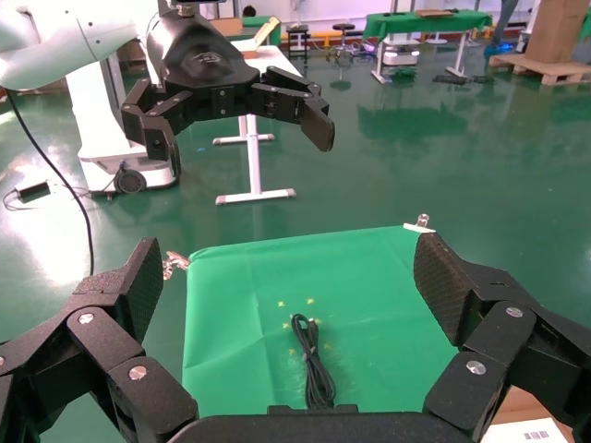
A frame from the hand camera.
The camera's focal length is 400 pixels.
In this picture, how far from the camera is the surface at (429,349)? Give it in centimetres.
71.7 cm
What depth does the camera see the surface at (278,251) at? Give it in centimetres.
94.9 cm
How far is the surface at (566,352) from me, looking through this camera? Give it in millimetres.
98 mm
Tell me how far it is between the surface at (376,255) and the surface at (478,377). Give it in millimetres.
877 mm
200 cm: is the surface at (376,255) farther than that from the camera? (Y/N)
N
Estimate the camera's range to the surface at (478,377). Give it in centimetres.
8.1 cm
